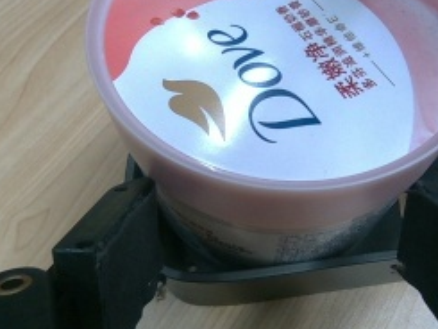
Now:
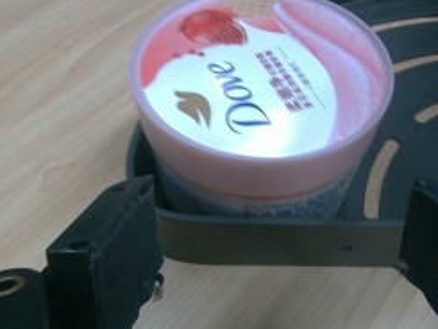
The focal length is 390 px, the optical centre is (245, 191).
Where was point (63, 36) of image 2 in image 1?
[7, 44]
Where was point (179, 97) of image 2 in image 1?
moved
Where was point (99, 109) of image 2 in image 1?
[66, 135]
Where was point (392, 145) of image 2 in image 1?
hidden
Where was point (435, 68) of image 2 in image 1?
out of view
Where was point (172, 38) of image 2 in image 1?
moved
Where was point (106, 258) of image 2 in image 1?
on the gripper
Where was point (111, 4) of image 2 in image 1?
out of view
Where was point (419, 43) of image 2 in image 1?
out of view
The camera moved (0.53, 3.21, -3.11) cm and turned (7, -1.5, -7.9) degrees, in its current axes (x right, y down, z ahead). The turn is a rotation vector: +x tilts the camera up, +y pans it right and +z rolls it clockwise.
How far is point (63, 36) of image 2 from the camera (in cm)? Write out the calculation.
In image 1: (7, 44)
Lens distortion: small
Corrected for the turn = (7, 44) rotated by (-7, 1.5, 7.9) degrees = (48, 69)
Parallax in y = 69 − 36 = 33 px
Pixels from centre = 69 − 191 = -122 px
Depth = (focal length × move down − pixels from centre × move ahead) / parallax = (390 × 3.21 − (-122) × (-3.11)) / 33 = (1251.9 − 379.42) / 33 = 872.48 / 33 = 26.4 cm
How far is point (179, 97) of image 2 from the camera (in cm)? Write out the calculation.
In image 1: it moved, so can't triangulate
Depth ≈ 13.2 cm
